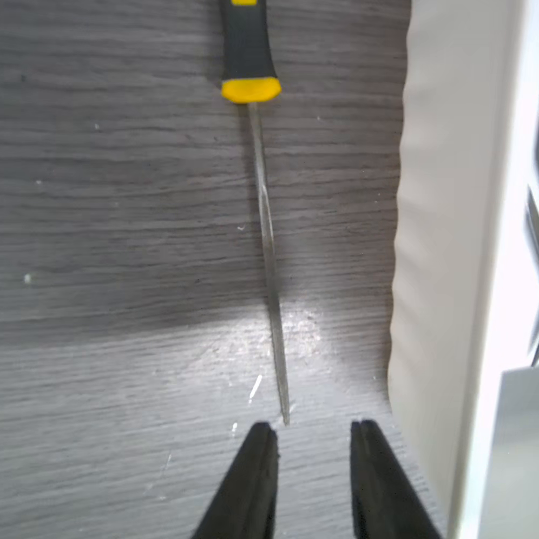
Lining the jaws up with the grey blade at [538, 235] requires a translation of 0.091 metres to the right and 0.024 metres up.
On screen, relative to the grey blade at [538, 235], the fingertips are lower.
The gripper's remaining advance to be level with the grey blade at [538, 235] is 0.066 metres.
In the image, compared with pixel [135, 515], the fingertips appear higher.
